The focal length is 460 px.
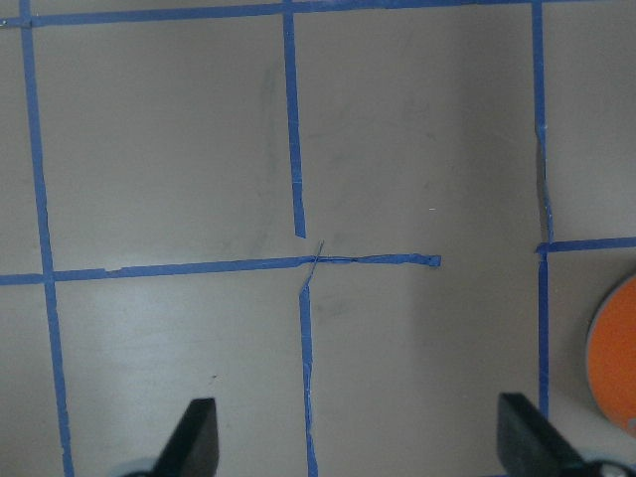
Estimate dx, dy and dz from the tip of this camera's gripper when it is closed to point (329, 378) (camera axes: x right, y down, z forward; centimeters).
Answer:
(-0.2, 7.9, 29.9)

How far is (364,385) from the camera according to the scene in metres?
0.46

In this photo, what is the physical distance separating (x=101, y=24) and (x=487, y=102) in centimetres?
37.2

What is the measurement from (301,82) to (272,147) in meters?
0.07

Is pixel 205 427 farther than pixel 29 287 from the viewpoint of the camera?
No

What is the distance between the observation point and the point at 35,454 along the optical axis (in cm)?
45.5

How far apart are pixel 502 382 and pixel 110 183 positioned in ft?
1.42

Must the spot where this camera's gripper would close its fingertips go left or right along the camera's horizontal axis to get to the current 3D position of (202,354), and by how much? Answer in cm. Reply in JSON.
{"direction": "left", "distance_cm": 12.7}

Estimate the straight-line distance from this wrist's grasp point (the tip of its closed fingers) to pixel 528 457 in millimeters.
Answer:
57

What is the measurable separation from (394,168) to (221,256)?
0.617ft

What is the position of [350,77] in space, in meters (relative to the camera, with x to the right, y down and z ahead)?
(0.030, -0.156, 0.440)

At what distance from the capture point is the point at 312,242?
45.0cm

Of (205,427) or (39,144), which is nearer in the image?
(205,427)

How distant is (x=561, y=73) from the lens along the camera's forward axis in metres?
0.45

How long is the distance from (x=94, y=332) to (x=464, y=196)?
15.12 inches

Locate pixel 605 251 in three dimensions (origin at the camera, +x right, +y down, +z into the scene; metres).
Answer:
(0.285, 0.012, 0.459)

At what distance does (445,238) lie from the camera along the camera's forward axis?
0.45 metres

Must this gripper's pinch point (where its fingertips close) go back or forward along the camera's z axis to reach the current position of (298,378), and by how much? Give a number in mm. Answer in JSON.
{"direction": "forward", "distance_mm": 298}

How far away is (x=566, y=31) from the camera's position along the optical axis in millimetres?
444

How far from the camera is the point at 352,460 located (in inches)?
18.35

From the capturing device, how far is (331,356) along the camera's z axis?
45.8 centimetres

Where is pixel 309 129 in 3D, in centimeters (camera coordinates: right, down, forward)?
(-0.9, -10.6, 44.2)

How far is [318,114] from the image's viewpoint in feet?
1.45

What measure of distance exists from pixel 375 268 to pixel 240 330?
145 mm

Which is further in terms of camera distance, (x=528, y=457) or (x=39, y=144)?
(x=39, y=144)
